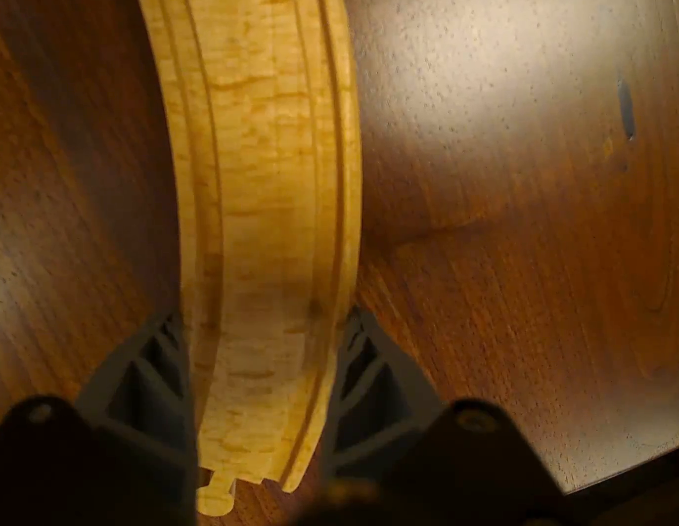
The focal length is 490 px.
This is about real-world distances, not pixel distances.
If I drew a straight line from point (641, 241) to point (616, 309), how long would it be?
22 millimeters
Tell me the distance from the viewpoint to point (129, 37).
106 millimeters
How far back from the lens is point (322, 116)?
102 millimeters
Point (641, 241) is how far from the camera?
139 millimeters
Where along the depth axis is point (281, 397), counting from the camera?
130 millimeters
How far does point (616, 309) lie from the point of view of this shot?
149 millimeters
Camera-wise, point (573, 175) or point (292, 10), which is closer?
Point (292, 10)
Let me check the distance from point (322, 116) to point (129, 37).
54 millimeters
